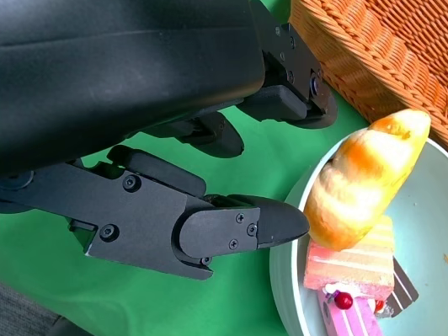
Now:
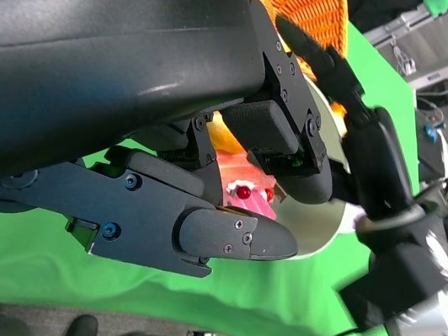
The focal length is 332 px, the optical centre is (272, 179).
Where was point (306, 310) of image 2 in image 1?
out of view
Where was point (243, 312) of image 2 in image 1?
out of view
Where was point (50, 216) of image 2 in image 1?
hidden
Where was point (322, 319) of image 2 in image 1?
out of view
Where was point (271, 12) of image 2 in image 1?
[425, 77]
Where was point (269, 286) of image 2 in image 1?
out of view
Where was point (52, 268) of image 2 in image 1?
[121, 317]
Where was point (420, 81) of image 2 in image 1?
out of view
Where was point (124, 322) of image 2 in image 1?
out of view
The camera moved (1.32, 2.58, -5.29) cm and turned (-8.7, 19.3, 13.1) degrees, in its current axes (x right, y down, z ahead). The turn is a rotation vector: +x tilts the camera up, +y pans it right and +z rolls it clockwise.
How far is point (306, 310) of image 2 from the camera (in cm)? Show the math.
In image 1: out of view, so can't triangulate
Depth by eye ≈ 42.7 cm
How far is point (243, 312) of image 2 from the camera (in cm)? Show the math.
In image 1: out of view, so can't triangulate
Depth by eye ≈ 37.8 cm
